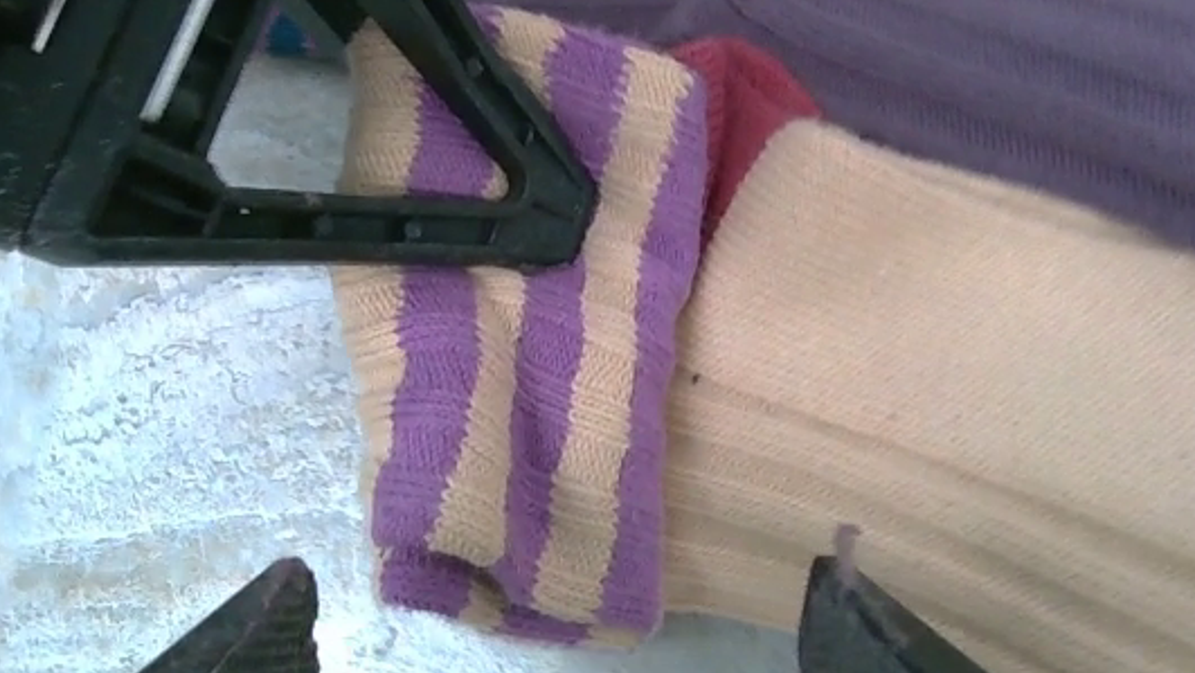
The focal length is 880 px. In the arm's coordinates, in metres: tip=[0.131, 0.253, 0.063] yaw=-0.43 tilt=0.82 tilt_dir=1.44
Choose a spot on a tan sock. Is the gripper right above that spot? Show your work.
Tan sock: at (957, 424)
Going straight down, the gripper lands at: (636, 599)
Offset right in the picture ~ 0.048 m
Offset up in the picture ~ 0.025 m
Picture right, in the arm's axes = (cos(yaw), sin(yaw)) = (cos(-0.43), sin(-0.43)) = (0.909, -0.417)
Picture up, in the arm's axes = (-sin(yaw), cos(yaw)) = (0.417, 0.909)
Move = offset right * picture right + offset up * picture up = 0.048 * (0.909, -0.417) + 0.025 * (0.417, 0.909) = (0.054, 0.003) m
Goal = tip + move = (0.131, 0.253) + (0.054, 0.003) = (0.185, 0.256) m
Distance to move = sqrt(0.054**2 + 0.003**2) = 0.054 m
Lined up (within 0.02 m)? 0.054 >= 0.02, so no
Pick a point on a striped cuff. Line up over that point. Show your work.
Striped cuff: at (520, 399)
Going straight down, the gripper lands at: (636, 599)
Offset right in the picture ~ -0.013 m
Offset up in the picture ~ 0.029 m
Picture right, in the arm's axes = (cos(yaw), sin(yaw)) = (cos(-0.43), sin(-0.43)) = (0.909, -0.417)
Picture up, in the arm's axes = (-sin(yaw), cos(yaw)) = (0.417, 0.909)
Move = offset right * picture right + offset up * picture up = -0.013 * (0.909, -0.417) + 0.029 * (0.417, 0.909) = (0.000, 0.032) m
Goal = tip + move = (0.131, 0.253) + (0.000, 0.032) = (0.131, 0.285) m
Distance to move = sqrt(0.000**2 + 0.032**2) = 0.032 m
Lined up to begin with (within 0.02 m)? 0.032 >= 0.02, so no
